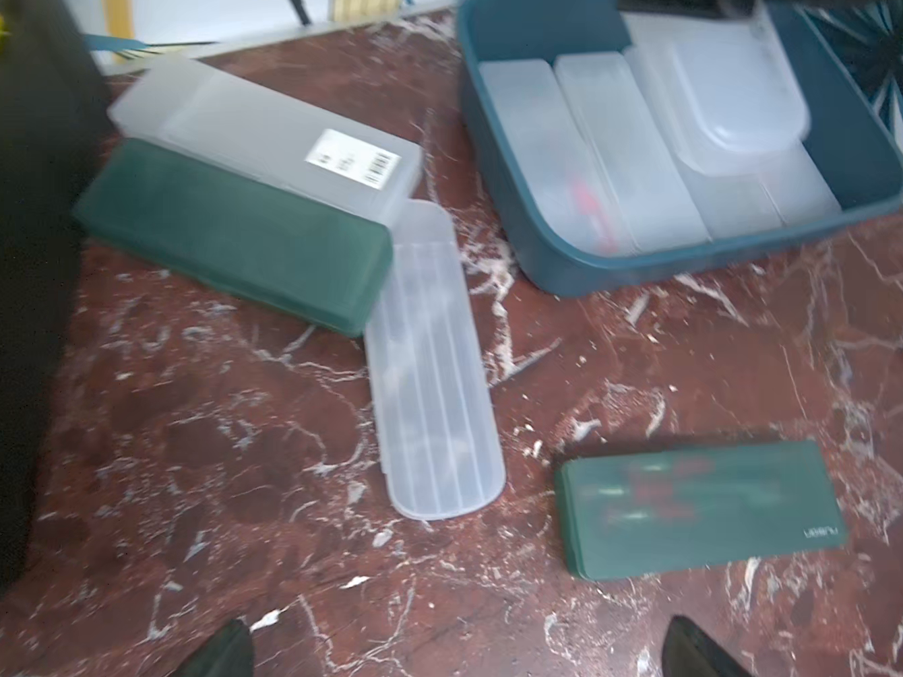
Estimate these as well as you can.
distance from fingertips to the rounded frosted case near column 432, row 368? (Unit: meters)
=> 0.226 m from the fingertips.
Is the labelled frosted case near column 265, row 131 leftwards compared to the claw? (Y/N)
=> Y
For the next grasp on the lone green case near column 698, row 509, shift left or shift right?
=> Confirmed: right.
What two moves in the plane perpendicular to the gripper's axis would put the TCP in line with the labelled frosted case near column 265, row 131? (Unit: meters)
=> Shift 0.137 m to the left and 0.090 m up.
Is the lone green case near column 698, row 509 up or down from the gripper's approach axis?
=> In the gripper's own frame, pointing straight at the lone green case near column 698, row 509 requires the gripper to move down.
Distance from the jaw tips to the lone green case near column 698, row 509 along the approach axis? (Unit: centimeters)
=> 17.0 cm.
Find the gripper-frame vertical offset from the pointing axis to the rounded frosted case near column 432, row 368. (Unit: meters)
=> The up/down offset of the rounded frosted case near column 432, row 368 from the tool axis, in the gripper's frame, is 0.048 m down.
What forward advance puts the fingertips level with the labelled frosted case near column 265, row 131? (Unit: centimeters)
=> Roughly 30.4 cm ahead of the tips.
